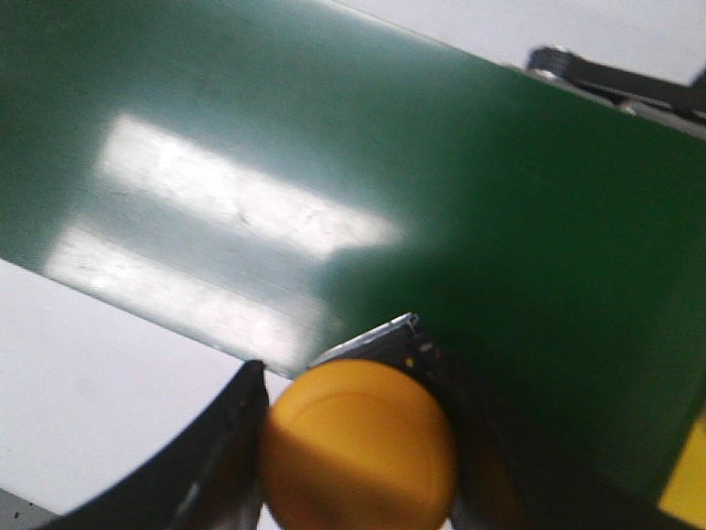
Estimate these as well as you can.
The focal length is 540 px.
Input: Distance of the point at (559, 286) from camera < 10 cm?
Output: No.
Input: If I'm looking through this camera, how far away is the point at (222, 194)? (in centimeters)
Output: About 22.1 cm.
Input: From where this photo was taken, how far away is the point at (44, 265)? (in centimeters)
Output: Its depth is about 22.4 cm.
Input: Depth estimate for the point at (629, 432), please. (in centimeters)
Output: Close to 21.1 cm.
